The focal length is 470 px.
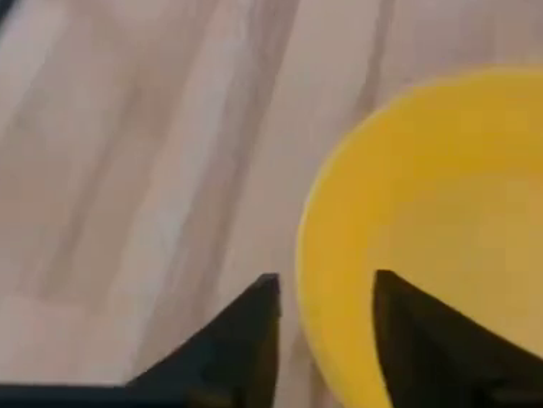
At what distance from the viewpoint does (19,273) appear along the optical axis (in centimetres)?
19.9

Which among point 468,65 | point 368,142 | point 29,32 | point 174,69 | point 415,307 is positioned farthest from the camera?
point 29,32

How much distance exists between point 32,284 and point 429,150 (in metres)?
0.17

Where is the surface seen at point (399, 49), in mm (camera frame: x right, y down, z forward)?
(59, -71, 213)

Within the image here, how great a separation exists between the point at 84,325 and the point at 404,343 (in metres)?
0.14

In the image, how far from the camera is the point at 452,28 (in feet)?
0.70

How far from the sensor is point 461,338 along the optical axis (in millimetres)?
70

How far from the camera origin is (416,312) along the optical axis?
0.08 metres

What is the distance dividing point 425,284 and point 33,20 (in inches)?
10.67

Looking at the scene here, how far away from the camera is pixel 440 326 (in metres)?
0.07

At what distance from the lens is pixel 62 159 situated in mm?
225

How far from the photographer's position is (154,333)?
174 millimetres

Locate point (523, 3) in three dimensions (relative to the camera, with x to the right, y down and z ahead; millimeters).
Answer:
(115, -92, 211)

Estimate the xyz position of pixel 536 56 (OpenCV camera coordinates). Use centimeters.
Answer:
(11.3, -6.3, 19.6)

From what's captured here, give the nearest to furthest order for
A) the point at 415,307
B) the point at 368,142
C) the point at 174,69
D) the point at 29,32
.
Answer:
the point at 415,307, the point at 368,142, the point at 174,69, the point at 29,32

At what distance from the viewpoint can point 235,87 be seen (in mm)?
223

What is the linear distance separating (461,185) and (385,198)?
0.092ft

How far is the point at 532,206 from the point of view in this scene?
0.15m

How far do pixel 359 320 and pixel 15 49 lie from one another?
0.834ft

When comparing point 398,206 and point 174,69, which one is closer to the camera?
point 398,206

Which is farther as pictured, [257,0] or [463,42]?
[257,0]

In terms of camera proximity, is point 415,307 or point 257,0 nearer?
point 415,307

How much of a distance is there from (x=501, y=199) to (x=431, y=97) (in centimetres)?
4.4
